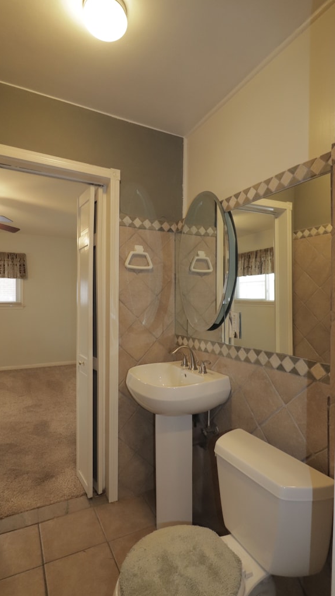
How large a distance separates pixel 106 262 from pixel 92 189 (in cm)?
50

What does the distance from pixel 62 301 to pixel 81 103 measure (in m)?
4.63

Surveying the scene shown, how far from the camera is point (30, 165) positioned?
5.97ft

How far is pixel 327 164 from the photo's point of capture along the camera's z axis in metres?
1.25

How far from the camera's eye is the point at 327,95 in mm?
1251

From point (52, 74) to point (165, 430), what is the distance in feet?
6.53

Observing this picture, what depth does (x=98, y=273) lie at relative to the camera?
6.79ft

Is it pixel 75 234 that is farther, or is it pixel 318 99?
pixel 75 234

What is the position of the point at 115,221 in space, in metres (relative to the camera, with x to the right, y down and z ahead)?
(-0.33, -0.49, 2.01)

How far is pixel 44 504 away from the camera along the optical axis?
6.61ft

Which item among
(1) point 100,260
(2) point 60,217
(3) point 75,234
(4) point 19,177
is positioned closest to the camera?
(1) point 100,260

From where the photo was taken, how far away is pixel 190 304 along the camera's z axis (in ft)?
6.84

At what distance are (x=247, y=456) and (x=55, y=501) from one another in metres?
1.55

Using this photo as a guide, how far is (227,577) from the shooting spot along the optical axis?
946 millimetres

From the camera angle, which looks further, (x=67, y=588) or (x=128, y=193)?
(x=128, y=193)

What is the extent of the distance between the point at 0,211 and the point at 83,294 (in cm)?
306

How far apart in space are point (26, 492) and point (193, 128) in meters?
2.75

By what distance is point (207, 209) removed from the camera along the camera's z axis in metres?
1.97

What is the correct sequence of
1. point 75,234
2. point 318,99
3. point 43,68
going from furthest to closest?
point 75,234 > point 43,68 > point 318,99

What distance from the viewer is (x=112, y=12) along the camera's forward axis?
1.24 metres

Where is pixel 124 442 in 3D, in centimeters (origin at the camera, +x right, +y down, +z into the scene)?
(-29, 96, 207)

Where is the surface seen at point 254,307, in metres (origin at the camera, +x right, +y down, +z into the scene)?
(0.44, 0.05, 1.61)

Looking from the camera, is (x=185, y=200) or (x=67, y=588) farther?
(x=185, y=200)
